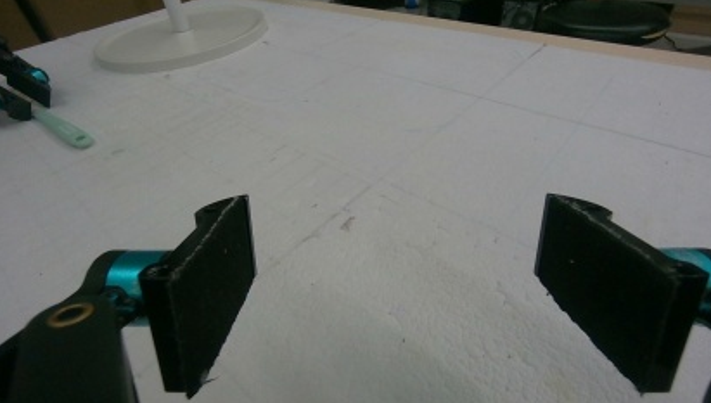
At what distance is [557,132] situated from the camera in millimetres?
243

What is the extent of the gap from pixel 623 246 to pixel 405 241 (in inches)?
4.59

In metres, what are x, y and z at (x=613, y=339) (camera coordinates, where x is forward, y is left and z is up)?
(0.076, -0.052, -0.028)

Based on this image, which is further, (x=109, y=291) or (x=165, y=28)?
(x=165, y=28)

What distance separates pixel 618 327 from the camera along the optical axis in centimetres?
7.4

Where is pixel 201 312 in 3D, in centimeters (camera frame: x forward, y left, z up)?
(7.4, 3.0, -2.2)

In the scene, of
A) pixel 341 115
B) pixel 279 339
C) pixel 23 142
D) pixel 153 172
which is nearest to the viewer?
pixel 279 339

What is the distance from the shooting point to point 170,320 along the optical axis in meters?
0.065

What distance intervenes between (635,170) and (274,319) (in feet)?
0.682

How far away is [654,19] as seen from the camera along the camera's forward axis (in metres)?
0.923

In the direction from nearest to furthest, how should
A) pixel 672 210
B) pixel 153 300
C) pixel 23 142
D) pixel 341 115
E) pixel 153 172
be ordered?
pixel 153 300, pixel 672 210, pixel 153 172, pixel 341 115, pixel 23 142

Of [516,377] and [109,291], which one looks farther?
[516,377]

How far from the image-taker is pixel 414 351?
142 millimetres

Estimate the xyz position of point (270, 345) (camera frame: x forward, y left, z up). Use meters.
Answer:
(0.150, 0.034, -0.057)

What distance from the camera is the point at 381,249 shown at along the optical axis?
0.182 m

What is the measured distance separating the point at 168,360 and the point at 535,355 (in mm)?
124

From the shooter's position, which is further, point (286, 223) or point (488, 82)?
point (488, 82)

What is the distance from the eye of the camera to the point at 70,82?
1.345 ft

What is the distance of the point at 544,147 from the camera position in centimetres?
23.2

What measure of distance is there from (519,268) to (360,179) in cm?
10.2

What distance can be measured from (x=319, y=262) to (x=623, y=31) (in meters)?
1.078

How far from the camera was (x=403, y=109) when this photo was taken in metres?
0.285

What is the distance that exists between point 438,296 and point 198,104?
27.6 cm
